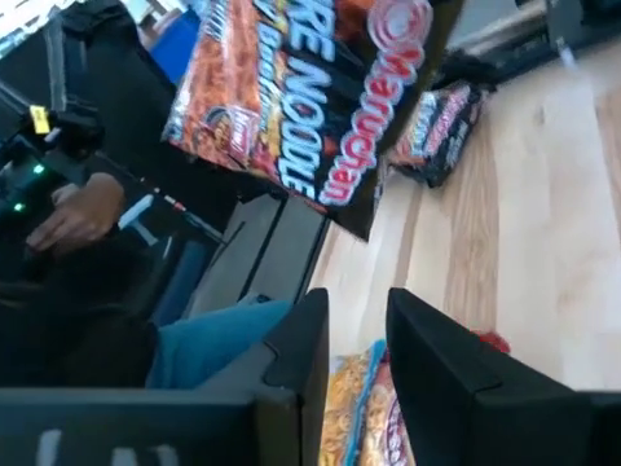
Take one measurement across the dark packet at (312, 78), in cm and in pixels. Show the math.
Real span ≈ 10.2 cm
Opposite edges: (200, 32), (407, 117)
Span in the image = √((407 - 200)² + (117 - 32)²) = 224 px
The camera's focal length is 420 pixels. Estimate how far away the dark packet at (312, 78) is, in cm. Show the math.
Depth = focal length × real span / span in the image = 420 × 10.2 / 224 = 19.1 cm
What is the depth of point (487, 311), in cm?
32.8
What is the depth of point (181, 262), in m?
1.687
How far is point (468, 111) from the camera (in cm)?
46.4
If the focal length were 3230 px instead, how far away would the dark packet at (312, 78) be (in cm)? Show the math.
Depth = focal length × real span / span in the image = 3230 × 10.2 / 224 = 147.1 cm
